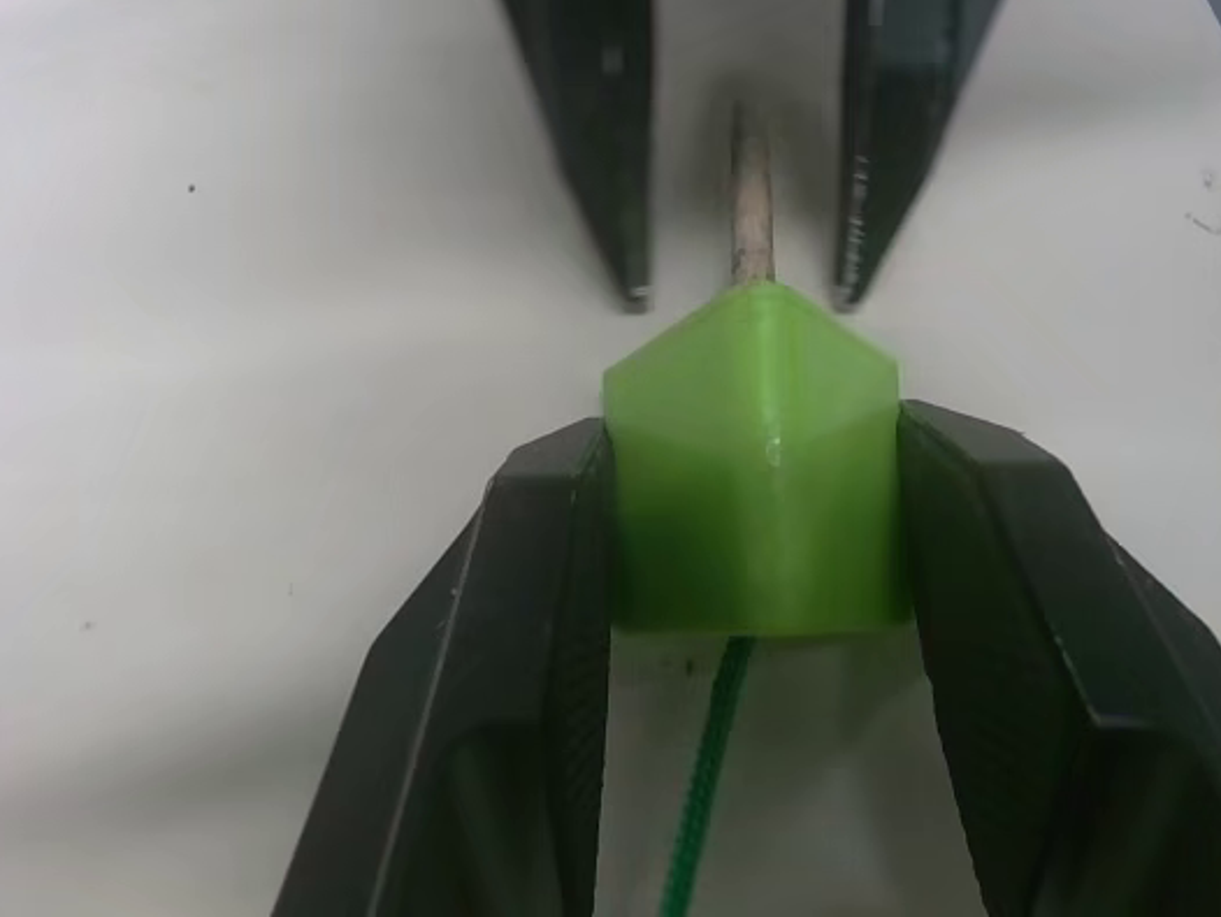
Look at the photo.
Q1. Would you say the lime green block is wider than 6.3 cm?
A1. Nope.

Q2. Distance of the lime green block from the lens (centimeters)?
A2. 7.9 cm.

